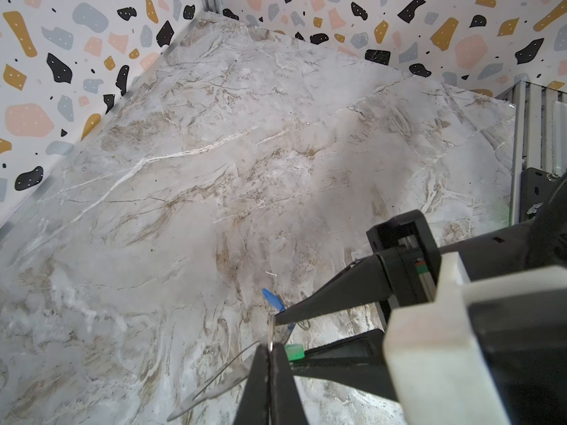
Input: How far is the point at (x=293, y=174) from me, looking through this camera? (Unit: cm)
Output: I'd estimate 41.4 cm.
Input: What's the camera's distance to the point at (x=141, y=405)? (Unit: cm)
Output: Maybe 26.3 cm.
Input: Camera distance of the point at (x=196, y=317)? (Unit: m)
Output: The depth is 0.309 m.
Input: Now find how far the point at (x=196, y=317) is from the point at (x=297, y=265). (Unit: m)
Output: Close to 0.156 m.
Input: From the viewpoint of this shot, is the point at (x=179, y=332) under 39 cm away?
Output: yes
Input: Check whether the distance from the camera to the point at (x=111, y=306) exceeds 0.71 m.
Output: no
